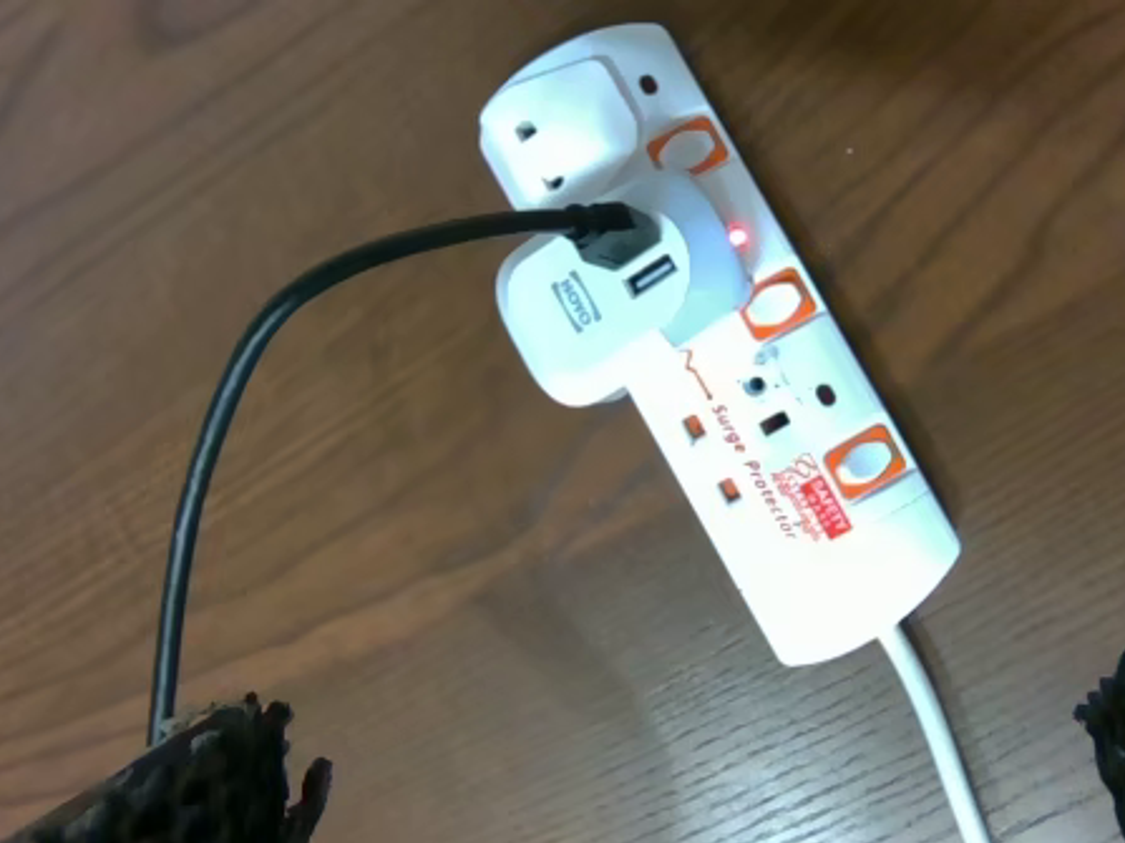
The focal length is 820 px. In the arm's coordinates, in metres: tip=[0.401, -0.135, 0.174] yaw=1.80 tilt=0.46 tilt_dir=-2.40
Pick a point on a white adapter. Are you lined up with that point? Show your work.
White adapter: at (695, 328)
Where the gripper would land: (786, 550)
Gap right in the image ~ -0.022 m
Gap up in the image ~ 0.064 m
Image right, in the arm's axes = (cos(yaw), sin(yaw)) = (cos(1.80), sin(1.80)) = (-0.227, 0.974)
Image up, in the arm's axes = (-sin(yaw), cos(yaw)) = (-0.974, -0.227)
Move = gap right * image right + gap up * image up = -0.022 * (-0.227, 0.974) + 0.064 * (-0.974, -0.227) = (-0.057, -0.036) m
Target = tip + move = (0.401, -0.135) + (-0.057, -0.036) = (0.344, -0.171) m
Distance to move = sqrt((-0.057)**2 + (-0.036)**2) = 0.067 m
Lined up (within 0.02 m)? 0.067 >= 0.02, so no
